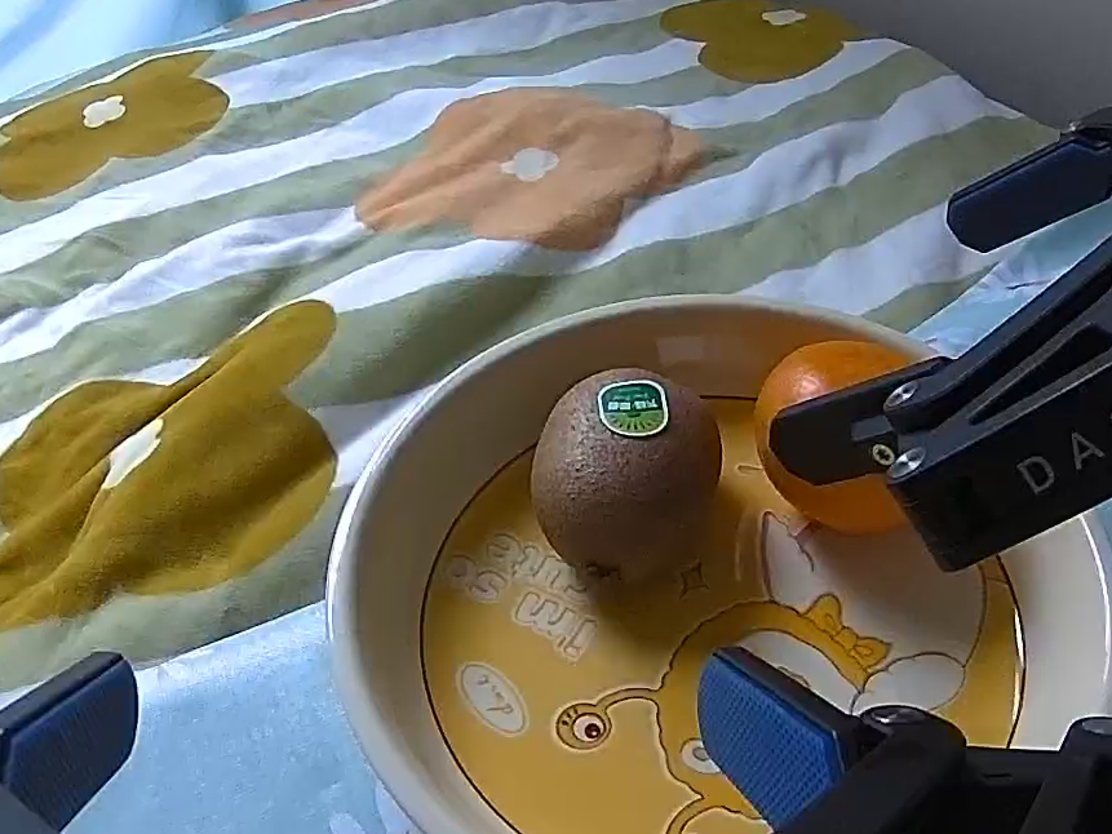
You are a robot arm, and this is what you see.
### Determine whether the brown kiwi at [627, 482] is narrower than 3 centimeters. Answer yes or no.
no

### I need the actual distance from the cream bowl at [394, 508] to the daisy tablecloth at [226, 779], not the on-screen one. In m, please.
My estimate is 0.084 meters.

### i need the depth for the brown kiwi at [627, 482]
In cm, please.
That's 23.6 centimeters.

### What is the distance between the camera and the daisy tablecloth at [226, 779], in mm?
233 millimeters.

